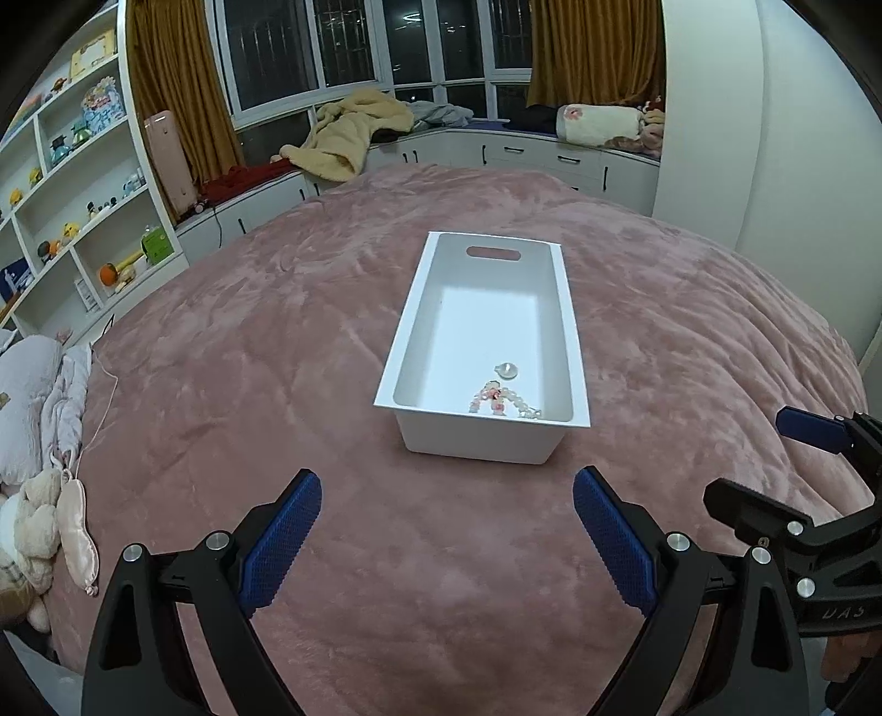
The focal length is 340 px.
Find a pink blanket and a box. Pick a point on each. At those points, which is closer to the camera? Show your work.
Pink blanket: at (445, 585), depth ≈ 26.8 cm
Box: at (488, 302), depth ≈ 50.1 cm
Depths: 26.8 < 50.1
Closer: pink blanket
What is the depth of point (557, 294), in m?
0.372
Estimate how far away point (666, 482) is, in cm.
29.2
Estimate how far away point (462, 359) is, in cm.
43.6
